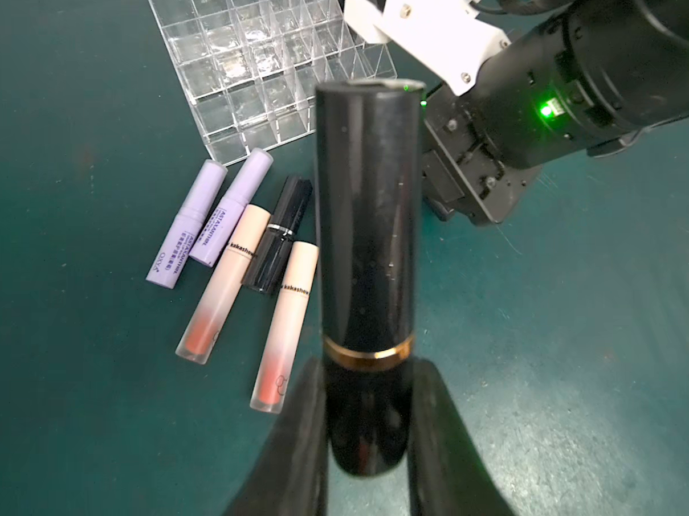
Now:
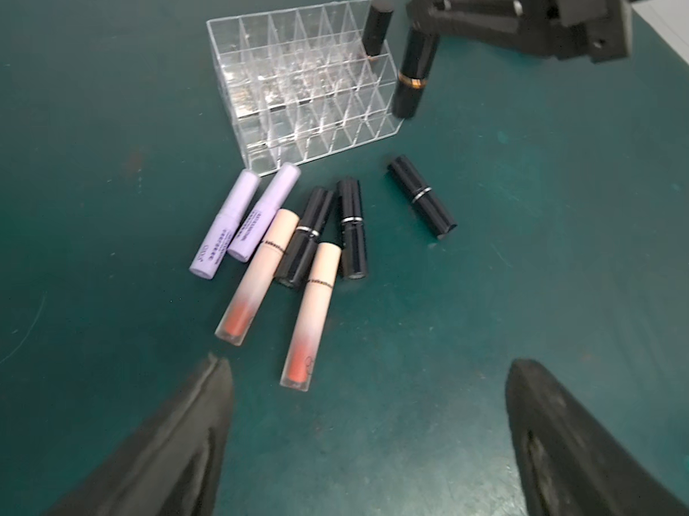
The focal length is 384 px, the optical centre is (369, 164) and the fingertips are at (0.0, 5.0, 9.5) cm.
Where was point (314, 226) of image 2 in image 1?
[287, 223]
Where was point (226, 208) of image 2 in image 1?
[186, 208]
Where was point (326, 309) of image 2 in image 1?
[302, 319]
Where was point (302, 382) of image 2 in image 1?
[273, 404]
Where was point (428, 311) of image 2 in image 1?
[423, 311]
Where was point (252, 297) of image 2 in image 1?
[217, 310]
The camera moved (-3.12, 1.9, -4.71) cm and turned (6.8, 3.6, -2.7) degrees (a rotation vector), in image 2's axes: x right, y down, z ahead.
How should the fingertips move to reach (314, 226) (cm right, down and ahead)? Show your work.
In image 1: (287, 223)
Lens distortion: small
With the camera's turn undone = (287, 223) rotated by (-6.8, -3.6, 2.7) degrees = (255, 267)
Disparity in x = 255 − 314 = -59 px
Pixels from centre = 255 − 369 = -114 px
Depth = (focal length × move right − pixels from centre × move ahead) ÷ disparity = (384 × (-3.12) − (-114) × (-4.71)) ÷ (-59) = (-1198.08 − 536.94) ÷ (-59) = -1735.02 ÷ (-59) = 29.4 cm
Right of the camera ≈ -4.2 cm
Down from the camera ≈ 4.5 cm
From the fingertips = (right, down, depth) − fingertips = (-4.2, 4.5, 29.4) − (0.0, 5.0, 9.5) = (-4.2, -0.5, 19.9) cm
Between the fingers? no
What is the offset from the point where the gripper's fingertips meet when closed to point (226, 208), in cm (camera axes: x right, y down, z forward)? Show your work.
In image 1: (186, 208)
Lens distortion: small
With the camera's turn undone = (186, 208) rotated by (-6.8, -3.6, 2.7) degrees = (148, 247)
Disparity in x = 148 − 226 = -78 px
Pixels from centre = 148 − 369 = -221 px
Depth = (focal length × move right − pixels from centre × move ahead) ÷ disparity = (384 × (-3.12) − (-221) × (-4.71)) ÷ (-78) = (-1198.08 − 1040.91) ÷ (-78) = -2238.99 ÷ (-78) = 28.7 cm
Right of the camera ≈ -10.7 cm
Down from the camera ≈ 3.1 cm
From the fingertips = (right, down, depth) − fingertips = (-10.7, 3.1, 28.7) − (0.0, 5.0, 9.5) = (-10.7, -1.9, 19.2) cm
Between the fingers? no
